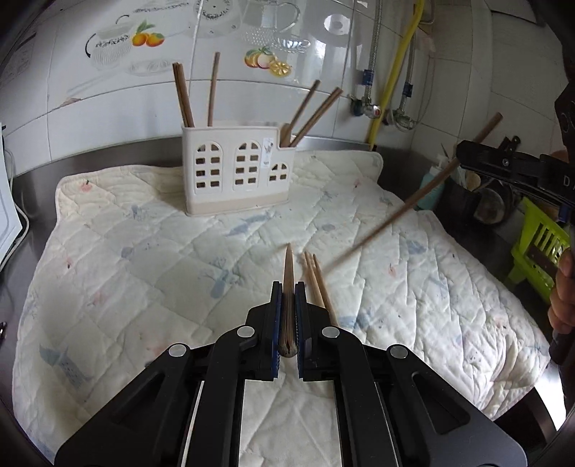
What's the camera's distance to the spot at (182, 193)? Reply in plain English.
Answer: 378 millimeters from the camera.
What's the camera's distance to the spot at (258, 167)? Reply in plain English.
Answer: 344 millimeters from the camera.
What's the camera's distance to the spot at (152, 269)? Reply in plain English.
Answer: 226 millimeters from the camera.
